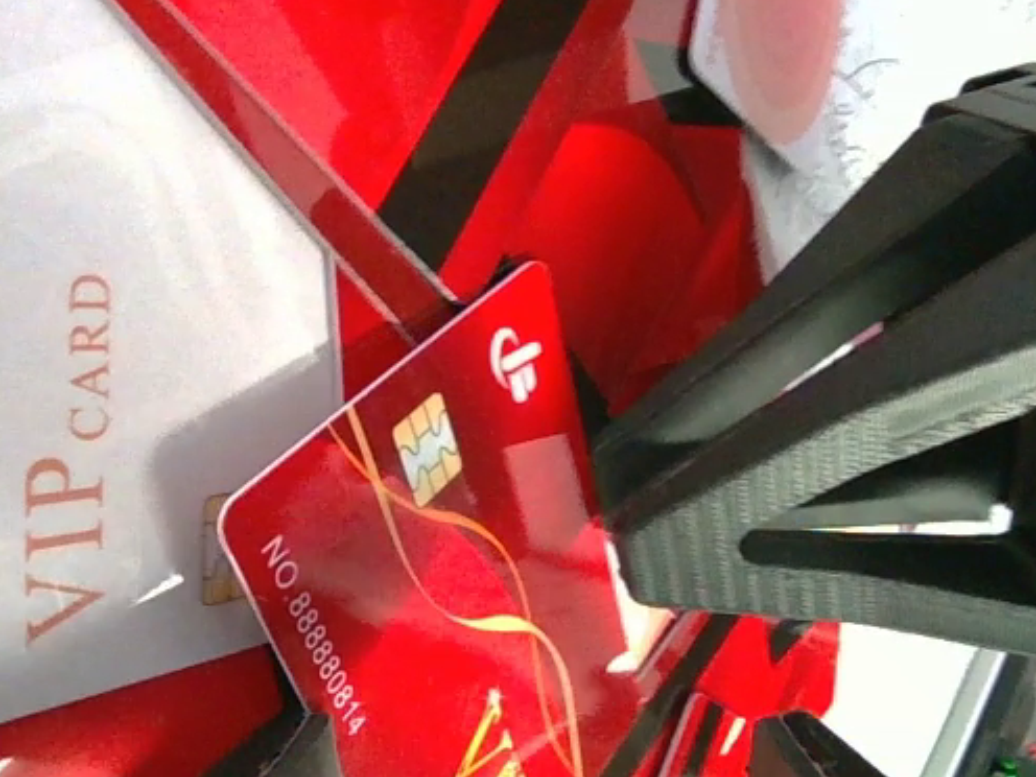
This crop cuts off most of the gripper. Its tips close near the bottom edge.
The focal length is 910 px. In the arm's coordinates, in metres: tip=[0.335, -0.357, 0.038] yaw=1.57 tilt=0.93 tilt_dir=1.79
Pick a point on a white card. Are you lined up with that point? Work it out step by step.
White card: at (84, 414)
Spot straight below the gripper: (409, 695)
Gap right in the image ≈ -0.032 m
Gap up in the image ≈ 0.041 m
Image right, in the arm's axes = (cos(yaw), sin(yaw)) = (cos(1.57), sin(1.57)) = (0.001, 1.000)
Image up, in the arm's axes = (-sin(yaw), cos(yaw)) = (-1.000, 0.001)
Move = gap right × image right + gap up × image up = -0.032 × (0.001, 1.000) + 0.041 × (-1.000, 0.001) = (-0.041, -0.032) m
Target = tip + move = (0.335, -0.357) + (-0.041, -0.032) = (0.294, -0.389) m
Distance to move = √((-0.041)² + (-0.032)²) = 0.052 m
Lined up (within 0.02 m)? 0.052 ≥ 0.02, so no
